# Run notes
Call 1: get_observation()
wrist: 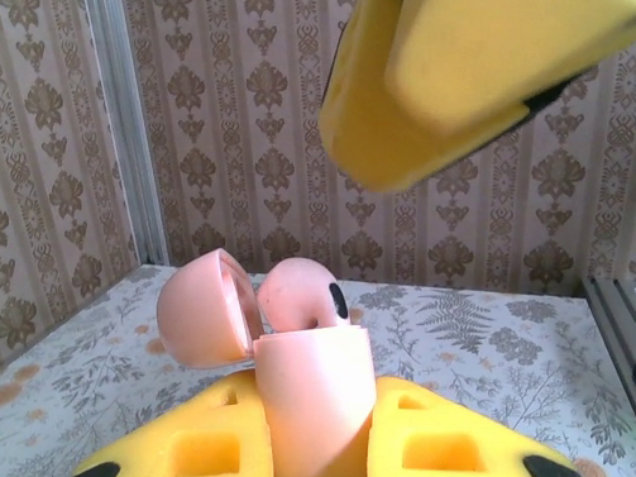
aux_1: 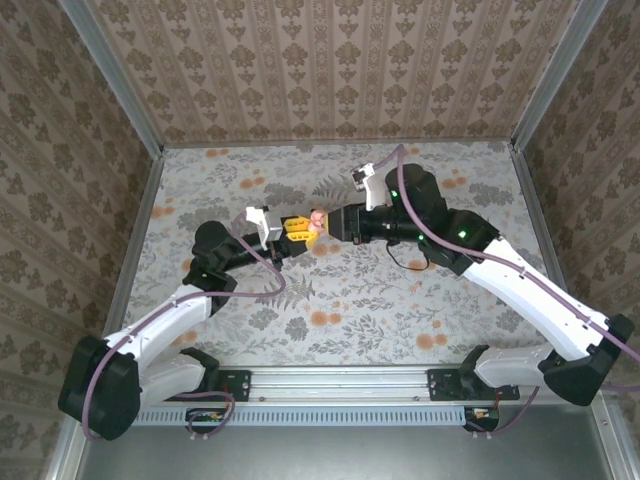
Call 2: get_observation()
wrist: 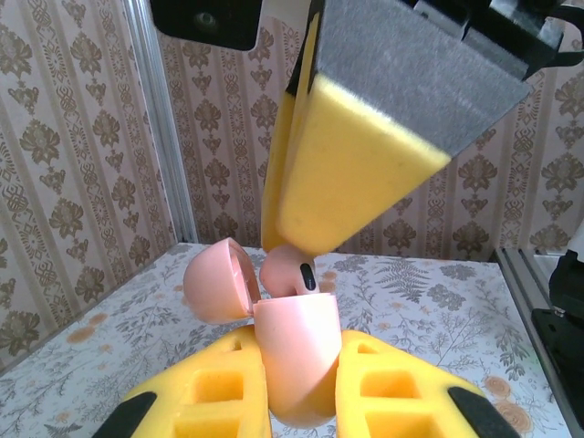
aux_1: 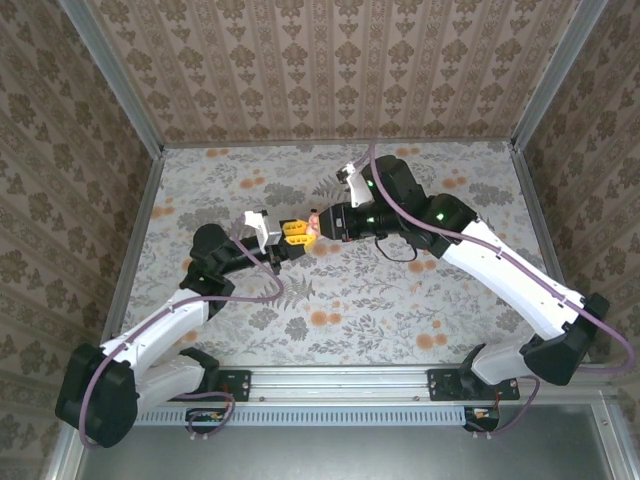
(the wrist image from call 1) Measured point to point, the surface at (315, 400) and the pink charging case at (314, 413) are 2 mm apart.
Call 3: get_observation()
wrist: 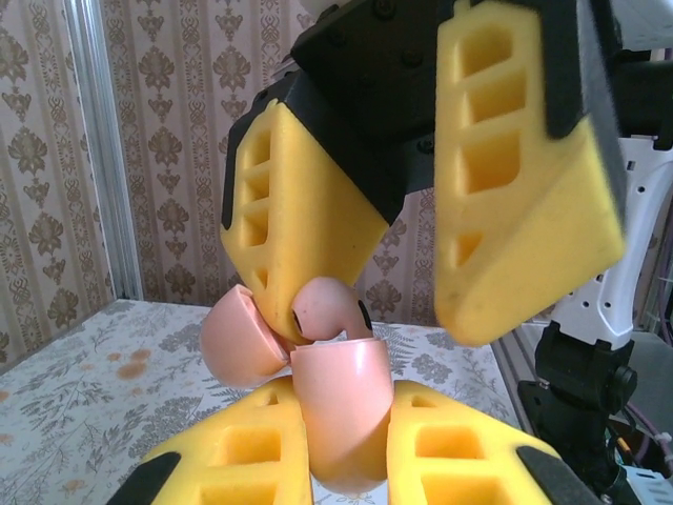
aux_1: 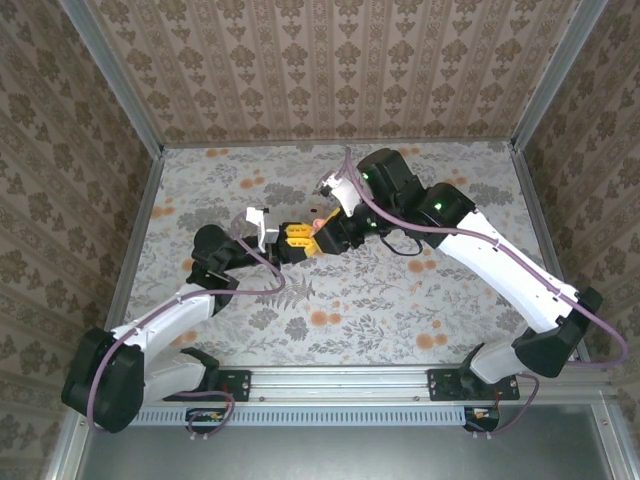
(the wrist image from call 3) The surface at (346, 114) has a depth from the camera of 134 mm.
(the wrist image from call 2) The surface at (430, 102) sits 76 mm from the camera.
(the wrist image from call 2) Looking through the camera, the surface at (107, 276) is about 717 mm away.
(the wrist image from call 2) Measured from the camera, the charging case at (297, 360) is 74 mm away.
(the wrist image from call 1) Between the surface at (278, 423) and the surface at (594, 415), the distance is 506 mm.
